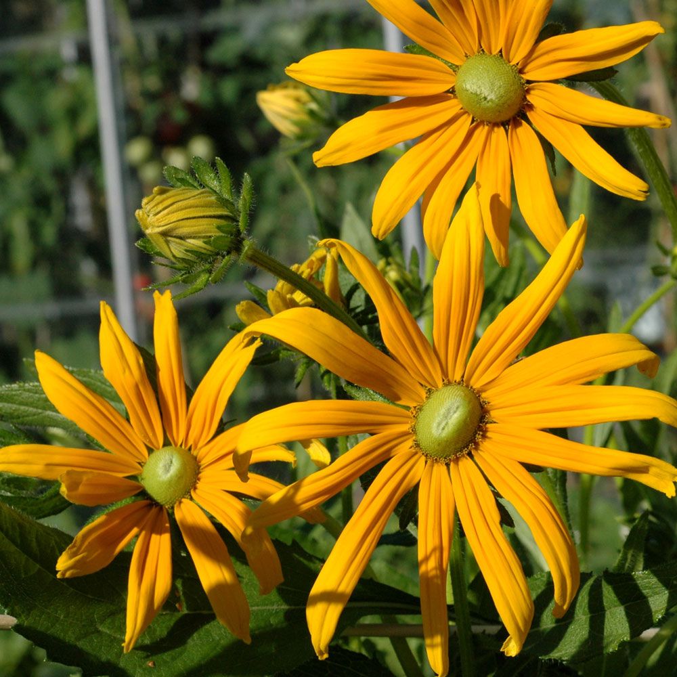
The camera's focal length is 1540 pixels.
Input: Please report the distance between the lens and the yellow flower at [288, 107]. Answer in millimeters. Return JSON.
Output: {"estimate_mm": 590}
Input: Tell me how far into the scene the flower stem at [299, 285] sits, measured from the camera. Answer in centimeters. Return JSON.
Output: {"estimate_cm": 37.3}
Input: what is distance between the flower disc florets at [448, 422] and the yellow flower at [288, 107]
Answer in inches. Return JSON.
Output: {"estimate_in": 10.0}
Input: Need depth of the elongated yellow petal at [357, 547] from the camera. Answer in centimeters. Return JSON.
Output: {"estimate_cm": 35.2}
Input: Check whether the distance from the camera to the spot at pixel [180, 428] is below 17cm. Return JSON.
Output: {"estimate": false}
